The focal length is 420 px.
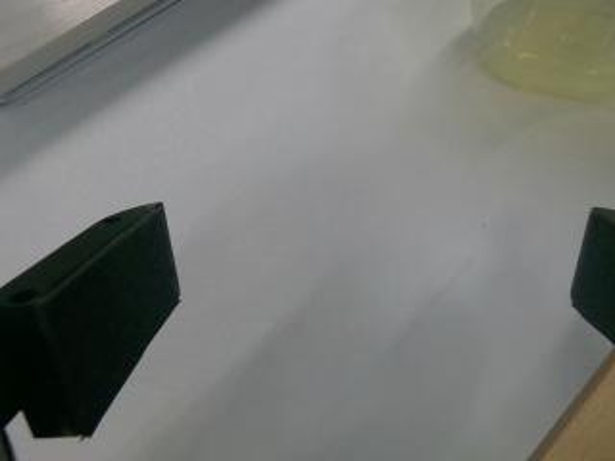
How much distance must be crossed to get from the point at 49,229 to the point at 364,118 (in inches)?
5.08

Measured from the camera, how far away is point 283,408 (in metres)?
0.119

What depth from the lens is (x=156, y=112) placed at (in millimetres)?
189

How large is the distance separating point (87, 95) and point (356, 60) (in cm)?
12.6

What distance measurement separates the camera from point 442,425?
109mm

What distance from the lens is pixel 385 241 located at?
5.46 inches

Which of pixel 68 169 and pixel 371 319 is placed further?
pixel 68 169

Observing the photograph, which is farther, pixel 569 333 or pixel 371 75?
pixel 371 75

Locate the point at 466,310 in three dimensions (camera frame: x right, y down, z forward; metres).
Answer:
(0.048, 0.024, 0.122)

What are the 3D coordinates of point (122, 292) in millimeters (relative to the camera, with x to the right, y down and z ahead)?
(-33, 11, 77)

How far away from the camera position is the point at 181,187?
0.166 meters

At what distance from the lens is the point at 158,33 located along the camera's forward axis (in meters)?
0.218

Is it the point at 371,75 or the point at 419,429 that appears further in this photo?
the point at 371,75

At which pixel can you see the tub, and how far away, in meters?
(565,47), 0.166 meters

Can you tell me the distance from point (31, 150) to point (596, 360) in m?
0.227

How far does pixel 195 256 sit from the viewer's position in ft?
0.491

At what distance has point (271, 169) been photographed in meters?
0.162
